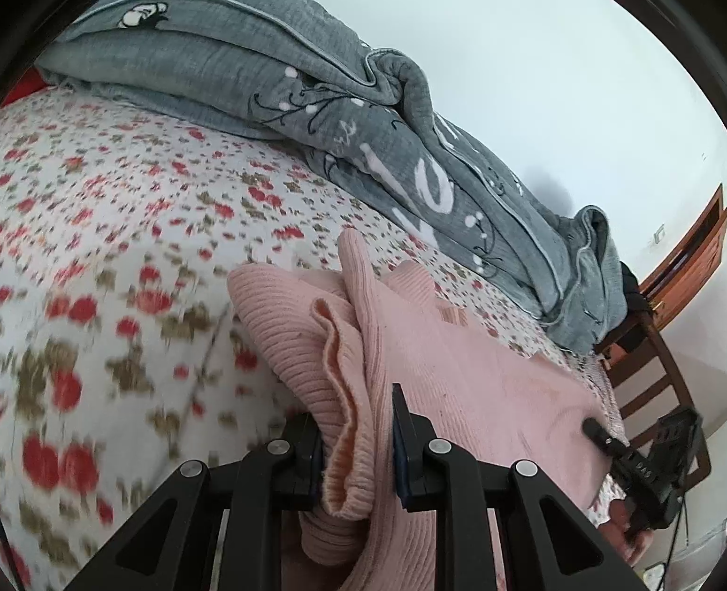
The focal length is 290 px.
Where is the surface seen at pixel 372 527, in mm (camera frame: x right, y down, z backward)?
(3, 72, -69)

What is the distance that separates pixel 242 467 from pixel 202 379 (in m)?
0.07

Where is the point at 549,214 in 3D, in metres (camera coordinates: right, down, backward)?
(0.582, -0.265, -0.749)

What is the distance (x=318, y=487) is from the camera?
6.8cm

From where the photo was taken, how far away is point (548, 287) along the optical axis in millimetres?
542

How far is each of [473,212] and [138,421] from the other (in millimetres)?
491

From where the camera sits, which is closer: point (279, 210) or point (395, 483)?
point (395, 483)

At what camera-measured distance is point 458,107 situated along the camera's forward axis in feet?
1.97

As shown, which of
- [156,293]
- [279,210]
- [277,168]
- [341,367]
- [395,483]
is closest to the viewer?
[395,483]

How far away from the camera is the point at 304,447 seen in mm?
76

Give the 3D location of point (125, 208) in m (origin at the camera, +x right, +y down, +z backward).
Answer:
(-0.170, -0.068, -0.149)

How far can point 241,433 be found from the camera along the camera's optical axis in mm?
115

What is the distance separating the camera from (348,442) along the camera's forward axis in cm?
8.2

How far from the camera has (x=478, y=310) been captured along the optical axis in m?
0.41

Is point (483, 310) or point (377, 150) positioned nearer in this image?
point (377, 150)

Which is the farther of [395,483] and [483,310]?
[483,310]

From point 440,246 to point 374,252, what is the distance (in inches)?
6.60

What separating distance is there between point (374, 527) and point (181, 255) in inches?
7.14

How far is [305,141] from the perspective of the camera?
0.36 meters

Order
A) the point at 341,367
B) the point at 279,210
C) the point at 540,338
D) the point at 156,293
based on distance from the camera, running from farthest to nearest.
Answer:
the point at 540,338 > the point at 279,210 > the point at 156,293 > the point at 341,367

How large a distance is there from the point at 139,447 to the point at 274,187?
0.958 ft

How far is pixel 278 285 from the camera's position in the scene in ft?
0.39

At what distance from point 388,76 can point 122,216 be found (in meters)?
0.41
